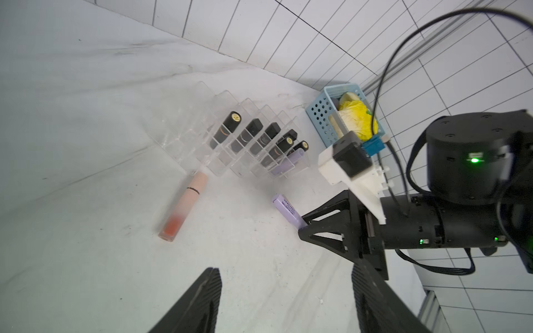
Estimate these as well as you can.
Q: Dragging the frosted pink tube to the right in the image: away from the centre or toward the centre?
A: Toward the centre.
Q: Hit the frosted pink tube from its right side, as seen in the image: would it move toward the picture's middle?
A: No.
